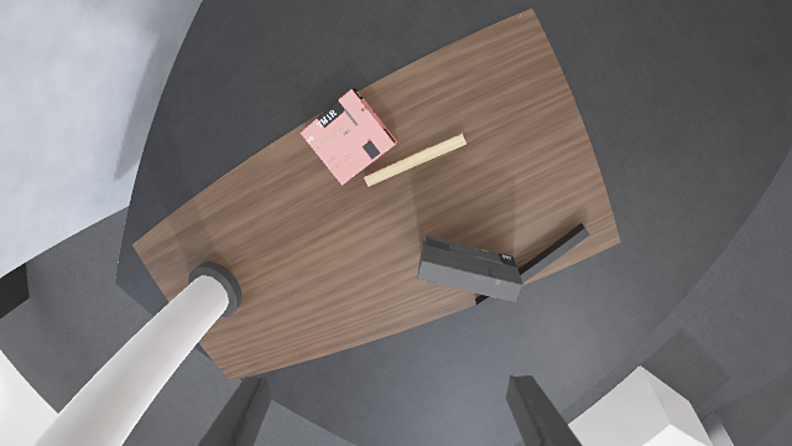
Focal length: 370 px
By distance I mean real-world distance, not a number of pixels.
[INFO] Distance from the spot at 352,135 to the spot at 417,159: 3 in
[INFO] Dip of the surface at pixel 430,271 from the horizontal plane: 0°
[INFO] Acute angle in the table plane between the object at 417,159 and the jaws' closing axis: 26°
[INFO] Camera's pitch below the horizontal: 68°
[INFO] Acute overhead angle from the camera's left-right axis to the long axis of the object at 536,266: 42°
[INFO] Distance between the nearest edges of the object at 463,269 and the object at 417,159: 3 in
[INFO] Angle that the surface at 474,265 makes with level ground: 90°
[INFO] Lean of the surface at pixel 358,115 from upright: 90°
